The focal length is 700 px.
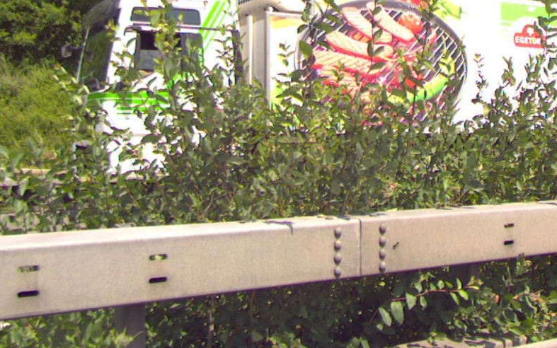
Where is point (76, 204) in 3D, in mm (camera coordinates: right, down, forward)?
(-1008, 138, 3541)

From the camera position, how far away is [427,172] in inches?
116

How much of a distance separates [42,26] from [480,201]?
24928mm

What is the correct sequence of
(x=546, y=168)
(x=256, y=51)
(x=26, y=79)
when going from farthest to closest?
(x=26, y=79) → (x=256, y=51) → (x=546, y=168)

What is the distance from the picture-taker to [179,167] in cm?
271

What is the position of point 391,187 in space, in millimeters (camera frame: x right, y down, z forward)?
(465, 50, 2850)

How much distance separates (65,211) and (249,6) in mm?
8062

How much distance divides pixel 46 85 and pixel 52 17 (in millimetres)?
3033

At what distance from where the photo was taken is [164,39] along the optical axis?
251cm

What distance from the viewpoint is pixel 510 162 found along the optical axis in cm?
310

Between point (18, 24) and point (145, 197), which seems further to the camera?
point (18, 24)

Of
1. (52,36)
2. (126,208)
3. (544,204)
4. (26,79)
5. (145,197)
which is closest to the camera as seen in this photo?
(544,204)

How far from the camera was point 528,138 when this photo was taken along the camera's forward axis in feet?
9.56

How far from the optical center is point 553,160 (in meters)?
2.87

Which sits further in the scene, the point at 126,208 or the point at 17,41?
the point at 17,41

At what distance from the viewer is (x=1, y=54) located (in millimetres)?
24270

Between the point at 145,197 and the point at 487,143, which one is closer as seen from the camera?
the point at 487,143

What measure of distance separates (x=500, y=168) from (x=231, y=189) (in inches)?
49.5

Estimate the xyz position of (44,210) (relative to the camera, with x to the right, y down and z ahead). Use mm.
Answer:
(-1232, 177, 3760)

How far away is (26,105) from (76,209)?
786 inches

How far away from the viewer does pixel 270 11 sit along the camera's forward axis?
11.5 m

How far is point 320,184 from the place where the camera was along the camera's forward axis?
238 centimetres

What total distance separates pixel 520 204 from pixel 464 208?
0.32m
